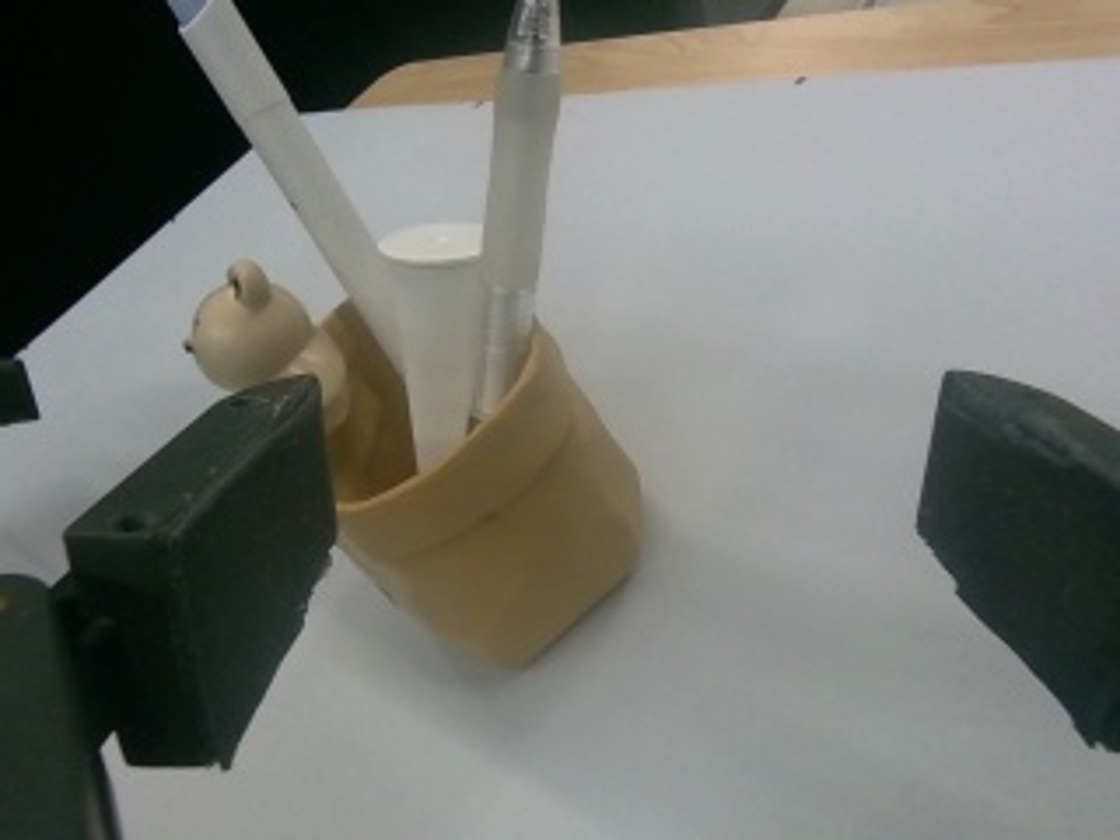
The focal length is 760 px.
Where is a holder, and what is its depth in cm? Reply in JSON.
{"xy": [495, 540], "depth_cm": 16.0}
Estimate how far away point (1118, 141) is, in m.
0.241
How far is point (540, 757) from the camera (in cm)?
17.9
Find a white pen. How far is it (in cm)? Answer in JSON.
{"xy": [526, 113], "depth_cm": 13.4}
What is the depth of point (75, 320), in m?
0.466
